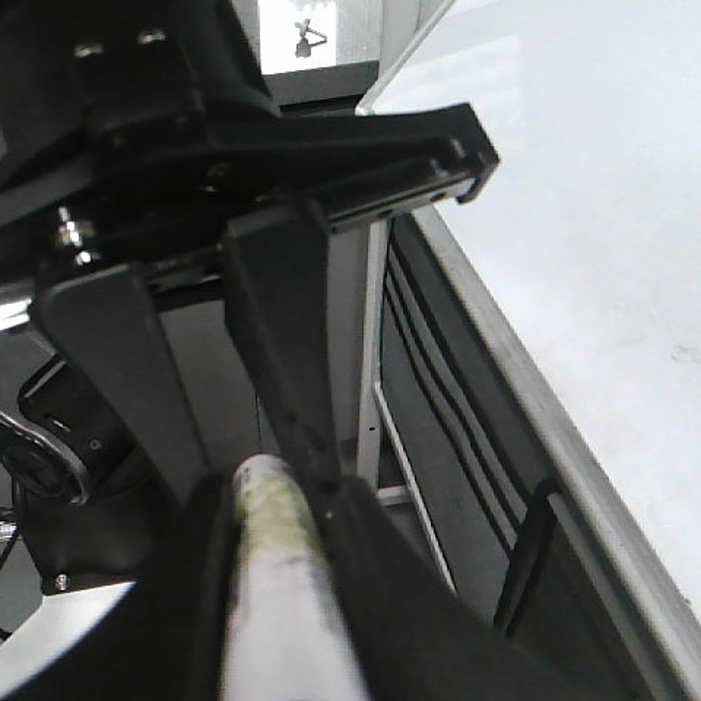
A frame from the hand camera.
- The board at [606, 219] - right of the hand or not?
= yes
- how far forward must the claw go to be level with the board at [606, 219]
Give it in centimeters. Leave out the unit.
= 34.1
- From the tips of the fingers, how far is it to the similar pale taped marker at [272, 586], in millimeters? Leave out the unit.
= 42
